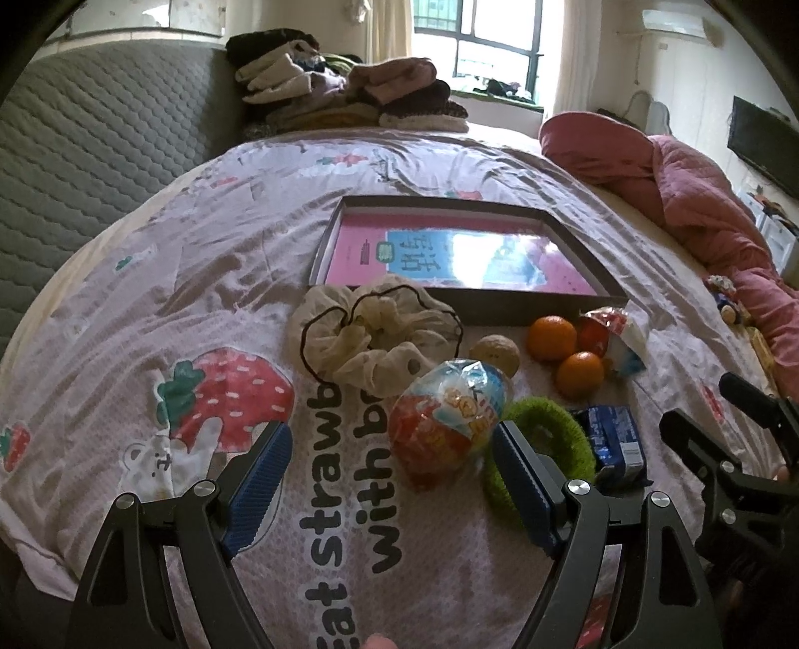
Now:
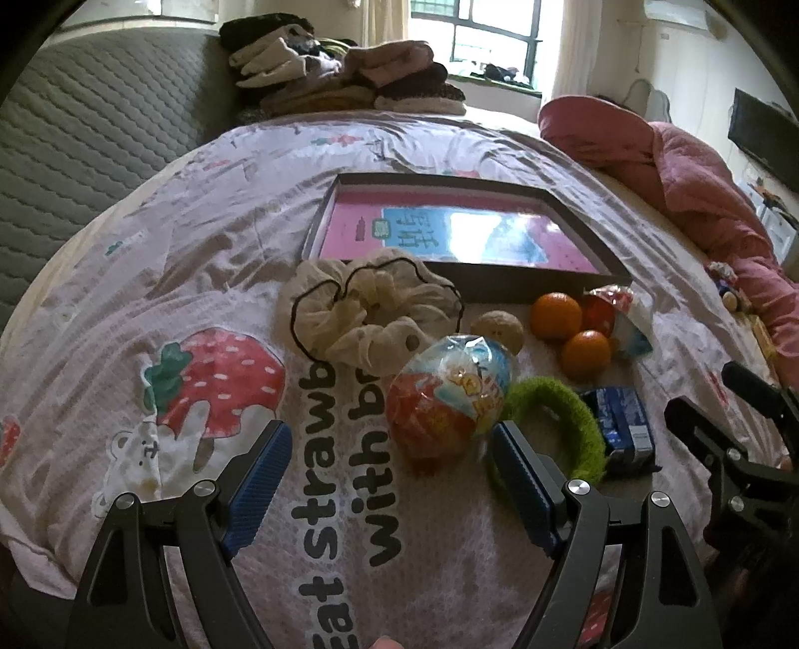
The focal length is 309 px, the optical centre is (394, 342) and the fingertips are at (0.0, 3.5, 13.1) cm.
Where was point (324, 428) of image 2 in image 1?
[331, 445]
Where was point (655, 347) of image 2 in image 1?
[649, 365]
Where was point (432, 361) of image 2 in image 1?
[432, 385]
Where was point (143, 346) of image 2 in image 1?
[155, 363]
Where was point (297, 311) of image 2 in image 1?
[307, 336]
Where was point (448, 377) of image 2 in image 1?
[446, 400]
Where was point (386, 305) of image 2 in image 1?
[390, 330]
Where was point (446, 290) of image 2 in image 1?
[446, 316]
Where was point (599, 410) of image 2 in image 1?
[590, 428]
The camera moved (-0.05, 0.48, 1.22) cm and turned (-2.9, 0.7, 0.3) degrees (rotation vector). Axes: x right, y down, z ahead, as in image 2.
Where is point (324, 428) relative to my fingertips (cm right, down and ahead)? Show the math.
In image 1: (331, 445)
Lens distortion: small
With the camera's turn undone = (331, 445) rotated by (2.9, -0.7, -0.3) degrees = (329, 428)
Disparity in x = 329 − 324 = 5 px, too small to triangulate
Depth by eye ≈ 16.3 cm
Right of the camera ≈ -3.9 cm
Down from the camera ≈ 4.8 cm
Offset = (right, down, depth) − fingertips = (-3.9, 4.8, 16.3) − (0.0, 3.5, 13.1) = (-3.9, 1.3, 3.2) cm
Between the fingers? no
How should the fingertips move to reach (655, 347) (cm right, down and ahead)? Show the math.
In image 1: (649, 365)
Lens distortion: too large to triangulate
Depth by eye ≈ 21.0 cm
Right of the camera ≈ 24.1 cm
Down from the camera ≈ 0.5 cm
Offset = (right, down, depth) − fingertips = (24.1, 0.5, 21.0) − (0.0, 3.5, 13.1) = (24.1, -3.0, 7.9) cm
Between the fingers? no
